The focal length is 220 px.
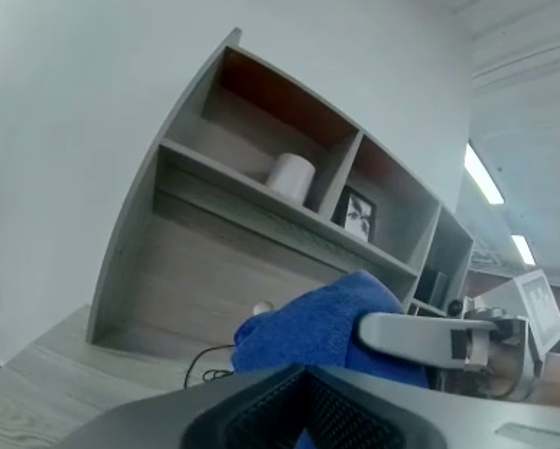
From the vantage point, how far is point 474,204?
276.3 centimetres

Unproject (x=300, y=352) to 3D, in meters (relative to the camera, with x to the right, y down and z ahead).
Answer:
(0.012, 0.077, 0.116)

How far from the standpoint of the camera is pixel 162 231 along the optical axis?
1.413 feet

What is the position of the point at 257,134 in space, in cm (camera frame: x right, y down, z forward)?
(-5.3, -20.9, 50.1)

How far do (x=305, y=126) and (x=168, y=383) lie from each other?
0.570 meters

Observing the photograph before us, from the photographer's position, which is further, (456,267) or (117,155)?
(456,267)

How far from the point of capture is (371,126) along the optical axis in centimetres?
65.0

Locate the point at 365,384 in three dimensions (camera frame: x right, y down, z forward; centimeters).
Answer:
(3.6, 6.8, 7.2)

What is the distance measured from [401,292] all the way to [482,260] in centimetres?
594.8

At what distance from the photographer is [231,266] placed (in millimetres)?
477

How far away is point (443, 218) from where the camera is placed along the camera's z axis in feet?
1.848

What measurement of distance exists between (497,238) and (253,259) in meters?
4.982

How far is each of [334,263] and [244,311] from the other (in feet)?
0.829

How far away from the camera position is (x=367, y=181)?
1.939ft

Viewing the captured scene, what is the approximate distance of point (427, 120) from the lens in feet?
2.446

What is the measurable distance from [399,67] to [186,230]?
37.53 inches

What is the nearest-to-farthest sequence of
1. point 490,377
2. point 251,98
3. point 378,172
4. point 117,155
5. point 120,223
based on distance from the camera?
point 490,377 < point 120,223 < point 117,155 < point 251,98 < point 378,172

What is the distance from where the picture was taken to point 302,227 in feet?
1.656

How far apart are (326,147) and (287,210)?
23.7cm

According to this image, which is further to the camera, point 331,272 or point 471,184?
point 471,184

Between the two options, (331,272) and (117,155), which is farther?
(331,272)

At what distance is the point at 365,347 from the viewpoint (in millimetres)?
119

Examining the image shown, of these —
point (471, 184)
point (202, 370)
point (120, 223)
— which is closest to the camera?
point (120, 223)
